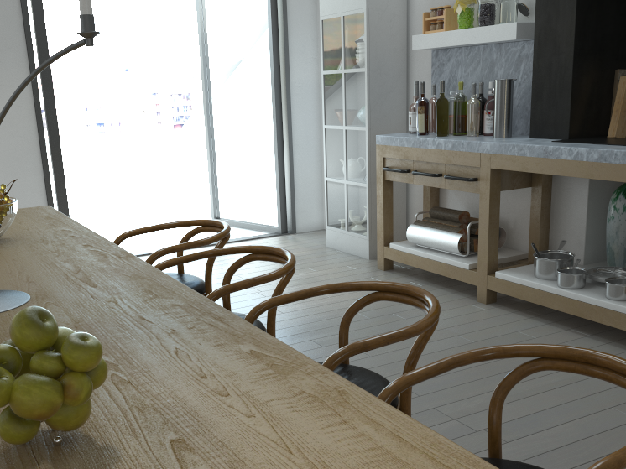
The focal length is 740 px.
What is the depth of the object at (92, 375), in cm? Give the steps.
Edges: (68, 372), (104, 360)
Real size ≈ 6.1 cm
Apparent size = √((104 − 68)² + (372 − 360)²) = 38 px
Distance = focal length × real size / apparent size = 740 × 6.1 / 38 = 118.8 cm
